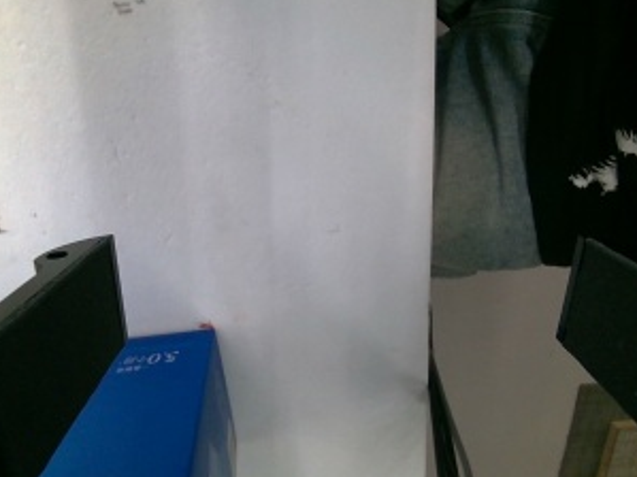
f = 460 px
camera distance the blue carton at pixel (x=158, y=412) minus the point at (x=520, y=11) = -13.8 cm.
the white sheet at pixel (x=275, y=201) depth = 27.4 cm.
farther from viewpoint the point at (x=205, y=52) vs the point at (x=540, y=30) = The point at (x=540, y=30).
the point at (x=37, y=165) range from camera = 25.0 cm.
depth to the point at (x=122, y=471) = 18.9 cm.
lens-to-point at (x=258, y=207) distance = 27.4 cm.
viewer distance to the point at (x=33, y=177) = 25.2 cm.
